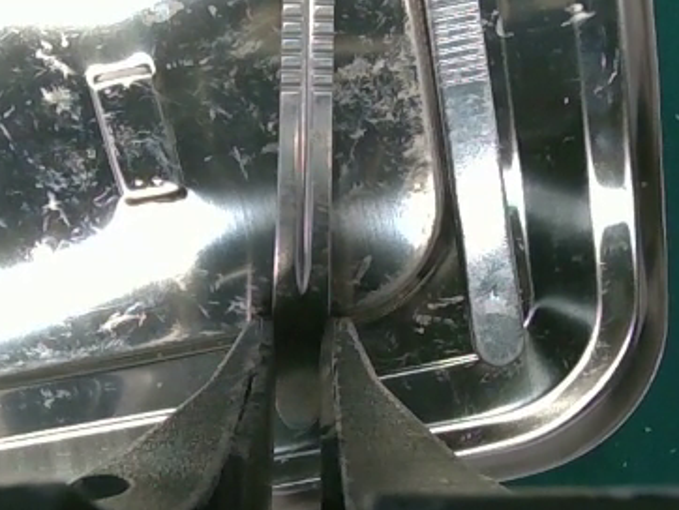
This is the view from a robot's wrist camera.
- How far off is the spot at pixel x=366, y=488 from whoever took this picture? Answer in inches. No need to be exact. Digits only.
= 3
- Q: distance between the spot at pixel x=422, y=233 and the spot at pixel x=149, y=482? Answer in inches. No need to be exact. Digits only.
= 3
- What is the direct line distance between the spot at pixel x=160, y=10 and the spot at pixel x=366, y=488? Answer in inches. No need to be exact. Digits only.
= 4
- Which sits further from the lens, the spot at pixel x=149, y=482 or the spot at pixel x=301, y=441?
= spot at pixel x=301, y=441
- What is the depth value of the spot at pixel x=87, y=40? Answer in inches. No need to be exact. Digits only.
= 5
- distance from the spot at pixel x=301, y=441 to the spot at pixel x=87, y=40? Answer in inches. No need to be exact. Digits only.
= 3
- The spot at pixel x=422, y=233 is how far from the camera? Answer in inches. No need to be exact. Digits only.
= 6
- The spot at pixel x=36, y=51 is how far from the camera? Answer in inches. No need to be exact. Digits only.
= 5
